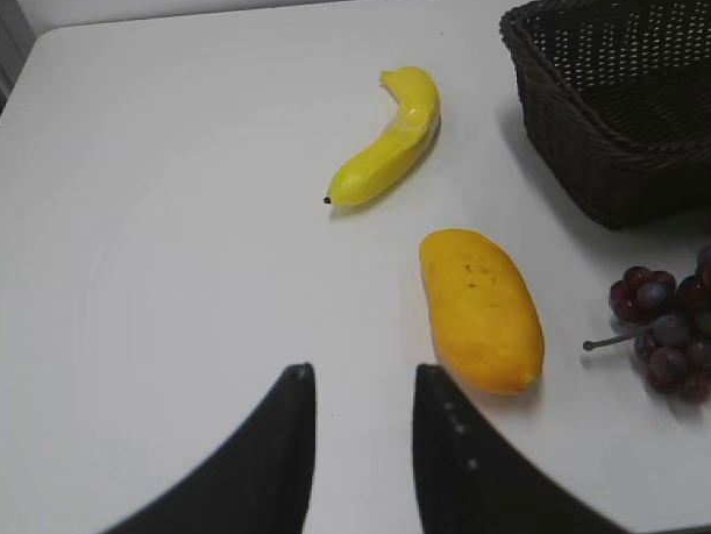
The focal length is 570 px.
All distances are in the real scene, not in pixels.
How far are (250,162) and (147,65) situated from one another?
187 mm

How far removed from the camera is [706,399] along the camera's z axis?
1.129ft

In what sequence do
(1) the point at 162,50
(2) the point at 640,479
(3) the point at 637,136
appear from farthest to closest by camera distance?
(1) the point at 162,50 → (3) the point at 637,136 → (2) the point at 640,479

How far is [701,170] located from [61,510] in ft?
1.39

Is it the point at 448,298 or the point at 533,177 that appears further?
the point at 533,177

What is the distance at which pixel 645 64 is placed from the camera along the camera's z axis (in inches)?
19.81

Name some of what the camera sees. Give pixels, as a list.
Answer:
- basket (560, 63)

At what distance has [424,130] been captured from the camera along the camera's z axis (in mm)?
454

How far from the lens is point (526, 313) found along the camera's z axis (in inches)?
13.10

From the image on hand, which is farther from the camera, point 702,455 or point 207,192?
point 207,192

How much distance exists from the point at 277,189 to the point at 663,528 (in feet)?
1.10

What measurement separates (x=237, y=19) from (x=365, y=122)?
22.5cm

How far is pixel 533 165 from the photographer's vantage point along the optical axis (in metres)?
0.47

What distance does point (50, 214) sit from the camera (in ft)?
1.46

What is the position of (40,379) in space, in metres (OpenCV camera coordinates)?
(-0.196, 0.070, 0.359)

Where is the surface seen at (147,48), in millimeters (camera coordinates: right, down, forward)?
(-214, -225, 584)

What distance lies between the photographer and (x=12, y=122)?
1.693 feet

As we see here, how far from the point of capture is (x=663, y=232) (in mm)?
422
